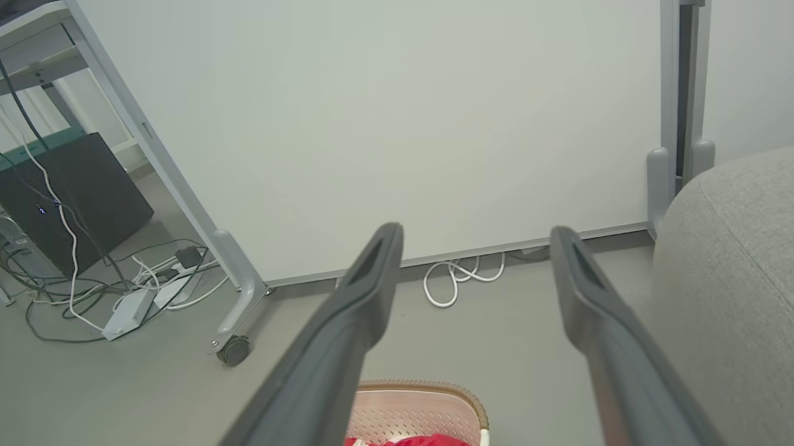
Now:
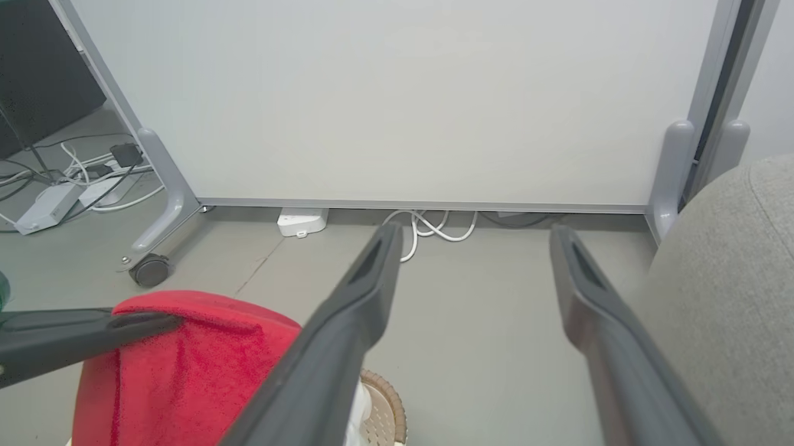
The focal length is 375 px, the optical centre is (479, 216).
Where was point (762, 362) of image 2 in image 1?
[721, 303]
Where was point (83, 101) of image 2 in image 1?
[139, 215]
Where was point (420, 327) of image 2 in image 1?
[474, 357]
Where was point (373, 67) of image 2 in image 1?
[403, 151]
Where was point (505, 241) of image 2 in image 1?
[532, 273]
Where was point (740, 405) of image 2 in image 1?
[715, 336]
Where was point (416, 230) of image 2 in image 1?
[454, 278]
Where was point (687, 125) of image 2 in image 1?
[663, 150]
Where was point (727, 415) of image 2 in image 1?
[710, 347]
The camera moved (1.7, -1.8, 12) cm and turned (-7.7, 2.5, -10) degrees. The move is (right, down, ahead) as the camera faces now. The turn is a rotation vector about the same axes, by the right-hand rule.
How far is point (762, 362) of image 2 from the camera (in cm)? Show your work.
Same point in image 1: (721, 303)
Lens distortion: too large to triangulate
Depth by eye ≈ 20.1 cm
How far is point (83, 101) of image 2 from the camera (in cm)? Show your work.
Same point in image 1: (139, 215)
Lens distortion: too large to triangulate
Depth by eye ≈ 155.8 cm
